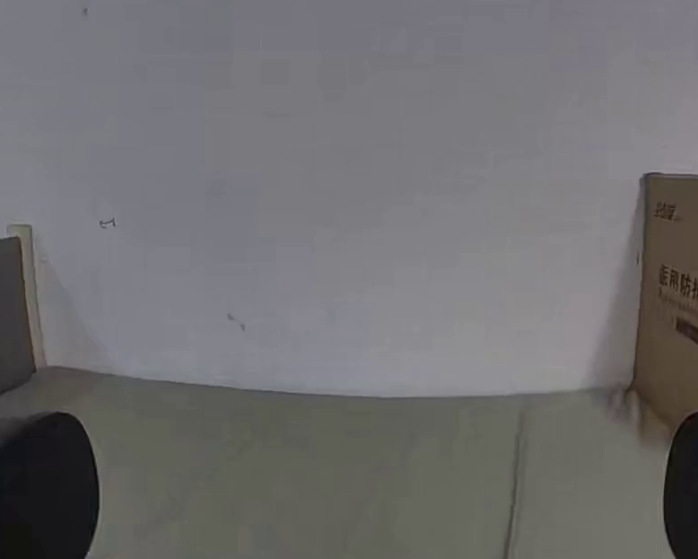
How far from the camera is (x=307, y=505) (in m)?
0.753

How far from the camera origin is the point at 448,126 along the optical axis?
103.0 cm

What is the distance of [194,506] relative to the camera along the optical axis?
736mm

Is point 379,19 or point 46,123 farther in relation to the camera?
point 46,123

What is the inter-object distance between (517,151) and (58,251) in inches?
45.78

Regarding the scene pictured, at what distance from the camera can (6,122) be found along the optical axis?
1.167 metres

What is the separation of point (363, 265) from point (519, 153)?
0.416m

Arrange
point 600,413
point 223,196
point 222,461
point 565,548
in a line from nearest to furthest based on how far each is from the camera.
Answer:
point 565,548 < point 222,461 < point 600,413 < point 223,196

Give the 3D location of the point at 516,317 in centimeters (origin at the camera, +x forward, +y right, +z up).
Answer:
(109.8, 36.9, -9.2)

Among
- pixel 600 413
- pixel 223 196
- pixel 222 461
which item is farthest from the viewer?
pixel 223 196

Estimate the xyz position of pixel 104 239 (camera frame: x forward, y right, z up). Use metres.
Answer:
(1.189, -0.612, 0.081)

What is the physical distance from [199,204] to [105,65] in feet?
1.427

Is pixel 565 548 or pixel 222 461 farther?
pixel 222 461

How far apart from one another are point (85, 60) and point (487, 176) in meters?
1.026

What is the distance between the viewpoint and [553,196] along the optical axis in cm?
103.3

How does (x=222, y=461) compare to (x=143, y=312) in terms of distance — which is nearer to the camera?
(x=222, y=461)

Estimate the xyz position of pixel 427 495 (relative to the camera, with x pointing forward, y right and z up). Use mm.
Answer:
(772, 119, -348)

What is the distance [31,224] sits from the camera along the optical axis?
1.213 metres

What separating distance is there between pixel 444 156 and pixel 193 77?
603 mm

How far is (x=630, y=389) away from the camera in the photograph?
106.5 cm

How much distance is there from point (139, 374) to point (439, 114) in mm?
973

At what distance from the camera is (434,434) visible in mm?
970

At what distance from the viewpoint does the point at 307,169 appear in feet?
3.568
